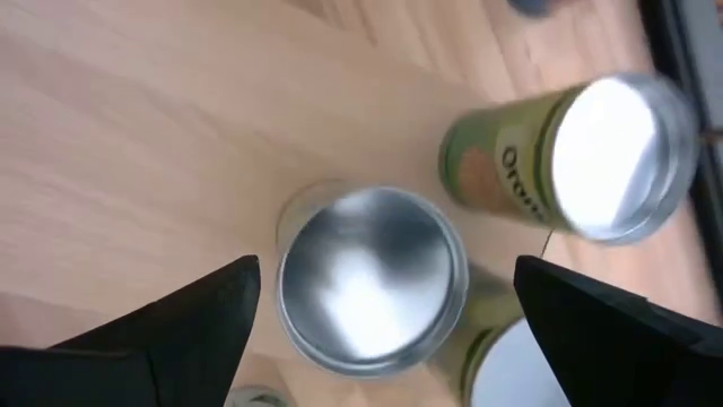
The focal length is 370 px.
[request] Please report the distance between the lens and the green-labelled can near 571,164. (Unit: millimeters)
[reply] 139 millimeters
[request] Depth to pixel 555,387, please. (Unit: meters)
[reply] 0.146 meters
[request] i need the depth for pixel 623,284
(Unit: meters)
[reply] 0.326 meters
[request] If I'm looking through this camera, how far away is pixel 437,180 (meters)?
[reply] 0.232 meters
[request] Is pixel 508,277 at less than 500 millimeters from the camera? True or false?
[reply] true
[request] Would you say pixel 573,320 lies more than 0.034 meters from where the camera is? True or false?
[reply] true
